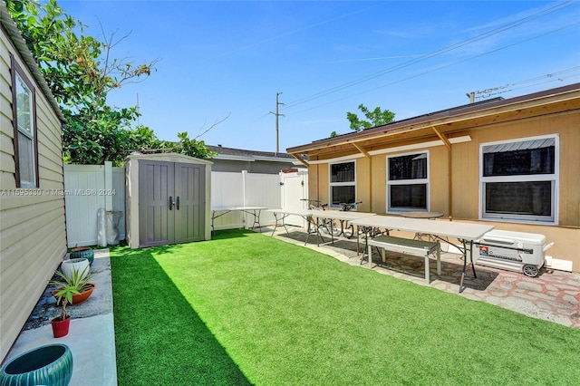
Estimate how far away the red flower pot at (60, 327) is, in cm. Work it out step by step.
Edges: (59, 316), (59, 338)
True size ≈ 18.4 cm
Size in the image = 338 - 316 = 22 px
Focal length ≈ 260 px
Depth = focal length · true size / size in the image = 260 · 18.4 / 22 = 217.5 cm
